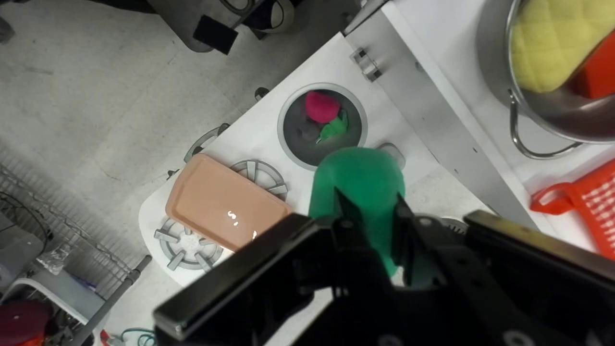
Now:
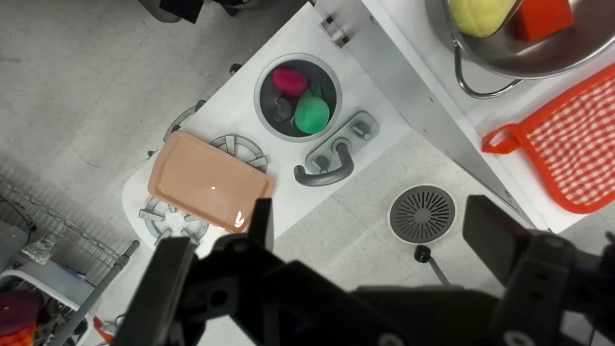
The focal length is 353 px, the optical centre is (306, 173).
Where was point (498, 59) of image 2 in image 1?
[555, 115]
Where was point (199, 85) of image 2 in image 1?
[222, 105]
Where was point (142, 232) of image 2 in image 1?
[155, 252]
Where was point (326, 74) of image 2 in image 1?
[353, 105]
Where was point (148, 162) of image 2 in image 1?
[168, 183]
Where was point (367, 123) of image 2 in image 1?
[393, 156]
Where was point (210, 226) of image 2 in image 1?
[225, 250]
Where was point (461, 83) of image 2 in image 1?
[515, 140]
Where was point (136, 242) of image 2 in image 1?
[149, 257]
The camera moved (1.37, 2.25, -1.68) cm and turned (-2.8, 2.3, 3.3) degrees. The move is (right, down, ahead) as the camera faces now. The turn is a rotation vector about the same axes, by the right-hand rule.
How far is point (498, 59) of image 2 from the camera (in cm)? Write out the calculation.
In image 1: (555, 115)
Lens distortion: small
With the camera's turn undone = (555, 115) rotated by (2.8, -2.3, -3.3) degrees = (533, 85)
Parallax in x = 533 - 498 = 35 px
Pixels from centre = 533 - 306 = 227 px
Depth = (focal length * move right - pixels from centre * move ahead) / parallax = (353 * 1.37 - 227 * (-1.68)) / 35 = (483.61 - (-381.36)) / 35 = 864.97 / 35 = 24.7 cm
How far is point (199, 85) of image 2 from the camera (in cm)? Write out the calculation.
In image 1: (222, 105)
Lens distortion: small
With the camera's turn undone = (222, 105) rotated by (2.8, -2.3, -3.3) degrees = (202, 92)
Parallax in y = 92 - 85 = 7 px, too small to triangulate
Depth by eye: about 108.4 cm
